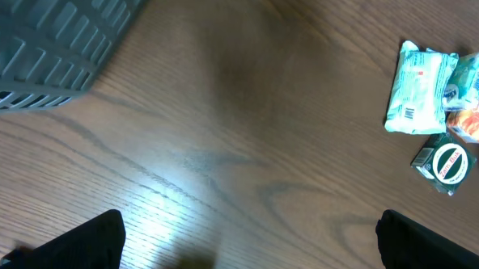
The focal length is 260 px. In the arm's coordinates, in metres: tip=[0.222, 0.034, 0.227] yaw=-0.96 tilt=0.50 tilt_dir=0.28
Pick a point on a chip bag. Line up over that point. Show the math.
Chip bag: pixel (417, 117)
Spot straight below the gripper: (214, 161)
Offset right in the picture ≈ 0.262 m
Offset up in the picture ≈ 0.059 m
Picture right, in the arm's axes = (cos(yaw), sin(yaw)) = (cos(-0.96), sin(-0.96)) = (0.574, -0.819)
Picture up, in the arm's axes = (-sin(yaw), cos(yaw)) = (0.819, 0.574)
Move = offset right × picture right + offset up × picture up = 0.262 × (0.574, -0.819) + 0.059 × (0.819, 0.574) = (0.199, -0.181) m
New position = tip + move = (0.222, 0.034) + (0.199, -0.181) = (0.421, -0.147) m
Length of the move = √(0.199² + (-0.181)²) = 0.269 m
Lined up before moving (within 0.02 m)? 0.269 ≥ 0.02, so no
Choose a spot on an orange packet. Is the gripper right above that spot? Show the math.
Orange packet: pixel (470, 123)
Spot straight below the gripper: (214, 161)
Offset right in the picture ≈ 0.342 m
Offset up in the picture ≈ 0.053 m
Picture right, in the arm's axes = (cos(yaw), sin(yaw)) = (cos(-0.96), sin(-0.96)) = (0.574, -0.819)
Picture up, in the arm's axes = (-sin(yaw), cos(yaw)) = (0.819, 0.574)
Move = offset right × picture right + offset up × picture up = 0.342 × (0.574, -0.819) + 0.053 × (0.819, 0.574) = (0.240, -0.250) m
New position = tip + move = (0.222, 0.034) + (0.240, -0.250) = (0.462, -0.216) m
Length of the move = √(0.240² + (-0.250)²) = 0.347 m
Lined up (within 0.02 m)? 0.347 ≥ 0.02, so no
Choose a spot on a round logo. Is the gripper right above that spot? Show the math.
Round logo: pixel (451, 157)
Spot straight below the gripper: (214, 161)
Offset right in the picture ≈ 0.319 m
Offset up in the picture ≈ 0.005 m
Picture right, in the arm's axes = (cos(yaw), sin(yaw)) = (cos(-0.96), sin(-0.96)) = (0.574, -0.819)
Picture up, in the arm's axes = (-sin(yaw), cos(yaw)) = (0.819, 0.574)
Move = offset right × picture right + offset up × picture up = 0.319 × (0.574, -0.819) + 0.005 × (0.819, 0.574) = (0.187, -0.258) m
New position = tip + move = (0.222, 0.034) + (0.187, -0.258) = (0.409, -0.224) m
Length of the move = √(0.187² + (-0.258)²) = 0.319 m
Lined up (within 0.02 m)? 0.319 ≥ 0.02, so no
